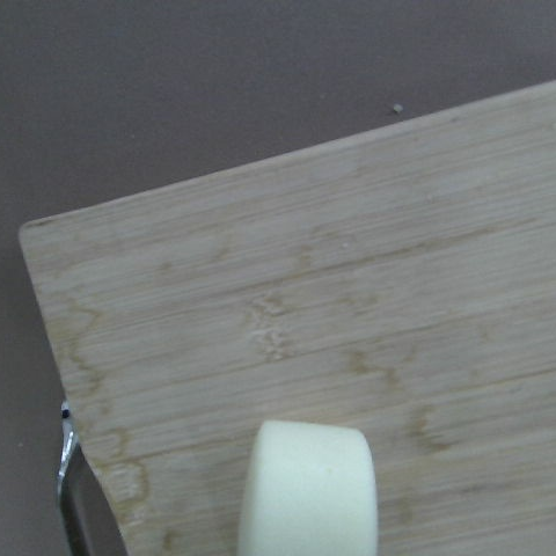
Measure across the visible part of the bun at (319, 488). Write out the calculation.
Physical size: about 3.5 cm
Edge pixels: (244, 488), (377, 488)
Apparent size = 377 - 244 = 133 px
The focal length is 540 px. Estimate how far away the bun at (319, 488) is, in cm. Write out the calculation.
Depth = focal length * physical size / apparent size = 540 * 3.5 / 133 = 14.2 cm
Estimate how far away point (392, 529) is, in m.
0.170
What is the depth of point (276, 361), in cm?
16.8
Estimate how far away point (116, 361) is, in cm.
17.2
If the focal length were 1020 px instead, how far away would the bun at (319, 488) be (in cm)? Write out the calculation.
Depth = focal length * physical size / apparent size = 1020 * 3.5 / 133 = 26.8 cm
